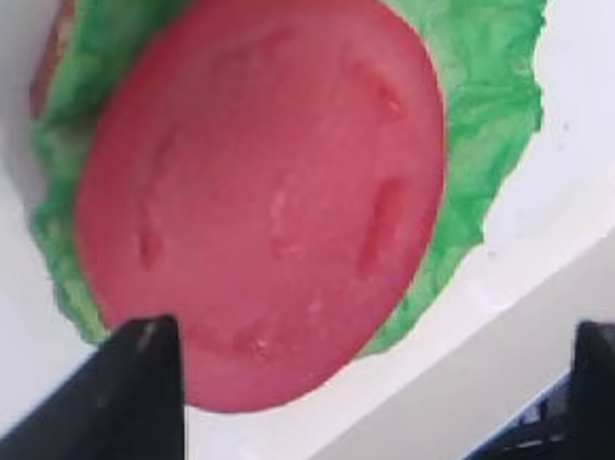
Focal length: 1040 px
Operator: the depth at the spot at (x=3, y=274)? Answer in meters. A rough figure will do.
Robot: I'd say 0.20 meters.
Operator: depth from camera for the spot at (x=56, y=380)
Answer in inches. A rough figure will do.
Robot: 9 inches or so.
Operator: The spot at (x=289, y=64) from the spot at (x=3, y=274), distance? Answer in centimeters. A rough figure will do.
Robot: They're about 7 centimeters apart.
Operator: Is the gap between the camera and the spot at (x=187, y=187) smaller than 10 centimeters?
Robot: nope
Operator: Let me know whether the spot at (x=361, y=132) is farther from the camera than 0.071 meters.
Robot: yep
